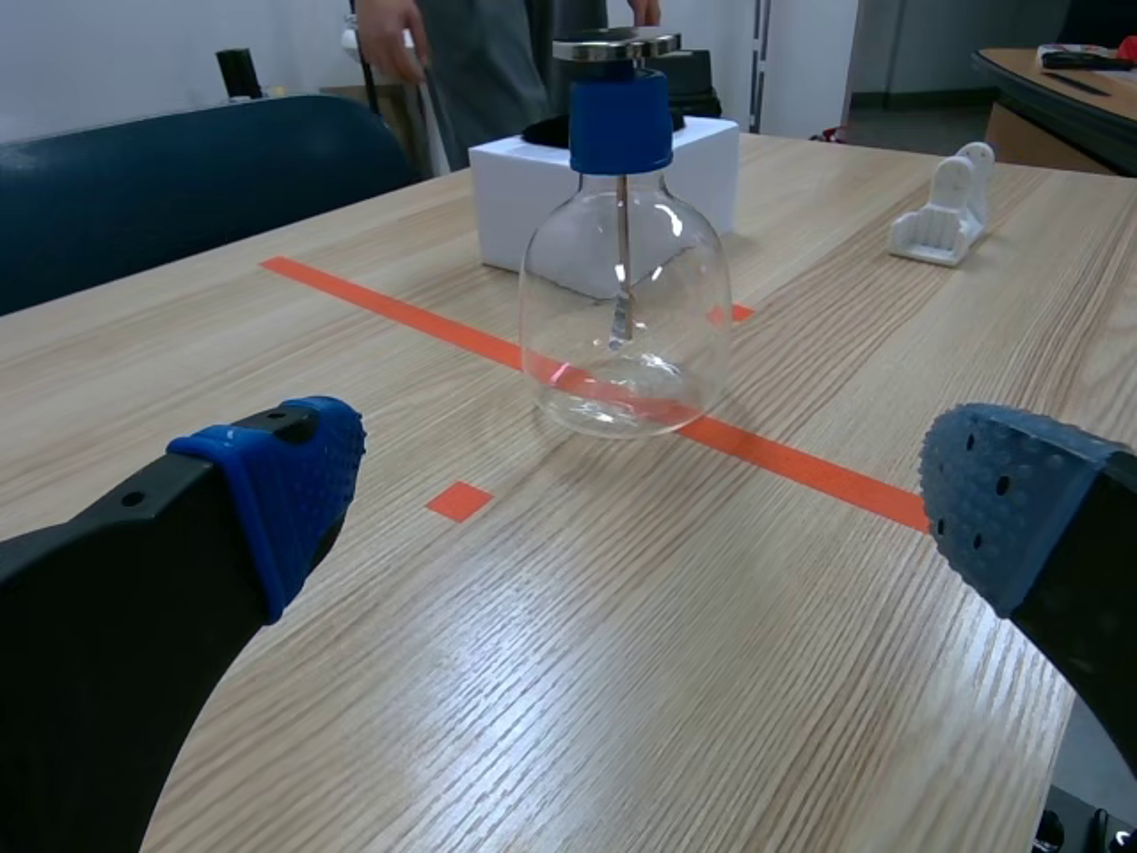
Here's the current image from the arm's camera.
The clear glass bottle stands 102 mm high.
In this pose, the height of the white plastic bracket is 60 mm.
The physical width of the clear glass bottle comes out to 87 mm.
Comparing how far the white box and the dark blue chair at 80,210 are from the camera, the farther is the dark blue chair.
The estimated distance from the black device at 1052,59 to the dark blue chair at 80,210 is 1423 mm.
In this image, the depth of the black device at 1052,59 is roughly 1165 mm.
